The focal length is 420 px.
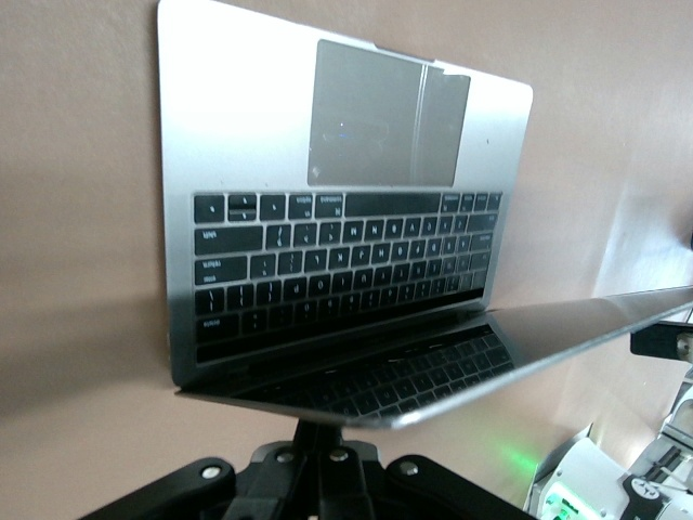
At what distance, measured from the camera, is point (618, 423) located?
2.847 feet

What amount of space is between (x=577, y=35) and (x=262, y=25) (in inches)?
12.67

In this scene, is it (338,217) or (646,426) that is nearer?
(338,217)

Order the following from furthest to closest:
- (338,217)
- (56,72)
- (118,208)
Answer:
(338,217)
(118,208)
(56,72)

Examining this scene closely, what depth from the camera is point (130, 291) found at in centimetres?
22.6

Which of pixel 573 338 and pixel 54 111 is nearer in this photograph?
pixel 54 111

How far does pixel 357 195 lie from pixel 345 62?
8.3 centimetres

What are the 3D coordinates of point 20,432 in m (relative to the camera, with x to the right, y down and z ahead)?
(-0.170, 0.087, 0.215)

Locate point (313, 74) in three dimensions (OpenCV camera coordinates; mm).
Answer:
(-21, -110, 241)

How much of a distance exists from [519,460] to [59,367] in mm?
620

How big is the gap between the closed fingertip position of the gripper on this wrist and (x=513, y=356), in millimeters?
97

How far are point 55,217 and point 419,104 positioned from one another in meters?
0.23

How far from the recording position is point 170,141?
20.9 cm

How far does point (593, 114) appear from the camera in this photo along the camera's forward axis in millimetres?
446

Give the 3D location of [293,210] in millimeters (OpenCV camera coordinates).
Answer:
(-35, -34, 261)

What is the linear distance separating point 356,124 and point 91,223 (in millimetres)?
162

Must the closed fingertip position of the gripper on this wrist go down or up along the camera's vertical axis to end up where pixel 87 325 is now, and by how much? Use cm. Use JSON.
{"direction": "up", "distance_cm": 3.0}

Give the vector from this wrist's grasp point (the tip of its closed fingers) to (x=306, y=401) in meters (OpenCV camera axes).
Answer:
(-0.007, -0.008, 0.001)

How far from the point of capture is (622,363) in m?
0.76

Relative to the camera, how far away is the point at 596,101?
44.1 cm

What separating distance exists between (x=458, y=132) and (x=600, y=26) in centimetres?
22.1

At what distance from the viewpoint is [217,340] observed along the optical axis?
0.848ft

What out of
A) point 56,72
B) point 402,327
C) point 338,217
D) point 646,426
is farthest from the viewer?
point 646,426

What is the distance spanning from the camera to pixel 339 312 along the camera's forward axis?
0.31m

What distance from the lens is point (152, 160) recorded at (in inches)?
8.37

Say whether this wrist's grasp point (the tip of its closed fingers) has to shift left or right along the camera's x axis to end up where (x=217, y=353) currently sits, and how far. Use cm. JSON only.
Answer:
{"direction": "left", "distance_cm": 7.2}

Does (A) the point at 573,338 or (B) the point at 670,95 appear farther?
(B) the point at 670,95
